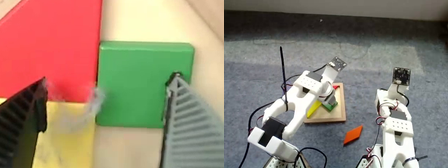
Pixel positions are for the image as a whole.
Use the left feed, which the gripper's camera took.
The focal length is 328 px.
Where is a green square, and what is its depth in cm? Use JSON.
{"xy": [142, 80], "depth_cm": 12.4}
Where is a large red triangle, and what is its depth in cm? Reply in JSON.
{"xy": [40, 30], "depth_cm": 12.1}
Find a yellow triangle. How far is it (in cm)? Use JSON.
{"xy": [59, 164], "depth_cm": 13.7}
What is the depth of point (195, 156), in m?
0.083
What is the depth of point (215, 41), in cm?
12.6
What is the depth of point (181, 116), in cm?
9.7
